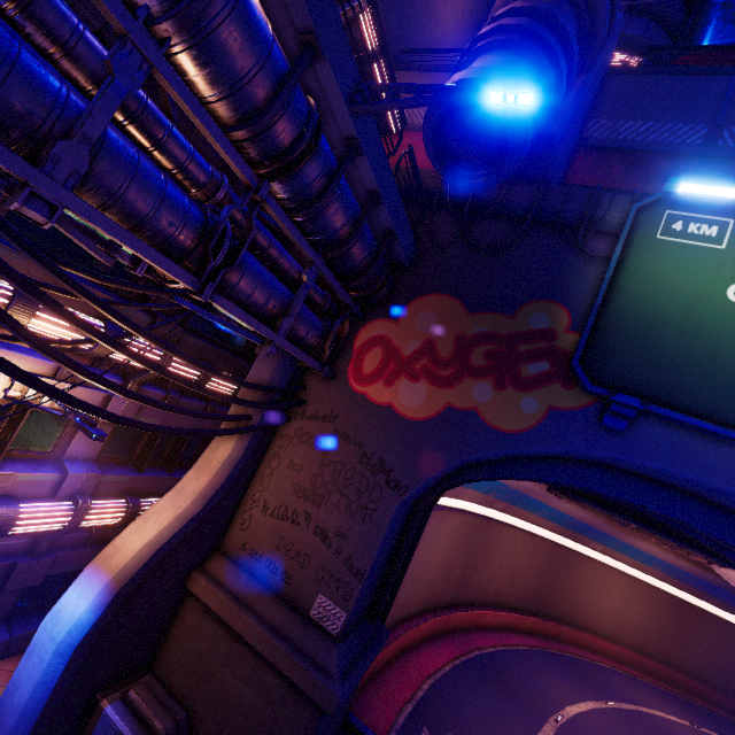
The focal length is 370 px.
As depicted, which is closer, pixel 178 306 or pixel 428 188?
pixel 178 306

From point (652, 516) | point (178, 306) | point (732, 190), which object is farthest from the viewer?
point (652, 516)

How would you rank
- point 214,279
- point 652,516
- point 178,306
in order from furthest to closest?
point 652,516 → point 178,306 → point 214,279

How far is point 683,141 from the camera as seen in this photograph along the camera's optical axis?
12281 mm

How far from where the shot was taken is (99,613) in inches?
317

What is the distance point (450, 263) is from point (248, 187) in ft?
22.8

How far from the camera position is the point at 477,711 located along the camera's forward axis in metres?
17.7

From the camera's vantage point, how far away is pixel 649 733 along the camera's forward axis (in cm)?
2364

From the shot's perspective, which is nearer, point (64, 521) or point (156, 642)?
point (64, 521)

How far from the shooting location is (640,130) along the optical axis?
1271 cm

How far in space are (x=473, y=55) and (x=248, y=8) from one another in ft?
21.3

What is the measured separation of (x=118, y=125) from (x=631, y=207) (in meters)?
11.9

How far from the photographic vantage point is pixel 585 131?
1348 cm

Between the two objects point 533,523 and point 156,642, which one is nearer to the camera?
point 156,642

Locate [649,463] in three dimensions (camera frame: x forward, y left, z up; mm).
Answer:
(8594, -6593, -2242)

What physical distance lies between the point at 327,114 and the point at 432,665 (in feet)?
80.4

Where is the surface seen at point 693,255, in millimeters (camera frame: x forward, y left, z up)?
(8992, -7967, 2740)

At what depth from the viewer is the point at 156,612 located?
32.8ft

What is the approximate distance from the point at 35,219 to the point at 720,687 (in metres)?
59.2

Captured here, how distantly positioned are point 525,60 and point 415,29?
17.3m

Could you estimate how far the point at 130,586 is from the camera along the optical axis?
336 inches

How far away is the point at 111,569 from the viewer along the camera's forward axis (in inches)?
332

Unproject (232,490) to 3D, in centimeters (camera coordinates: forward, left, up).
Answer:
(1103, 405, -371)
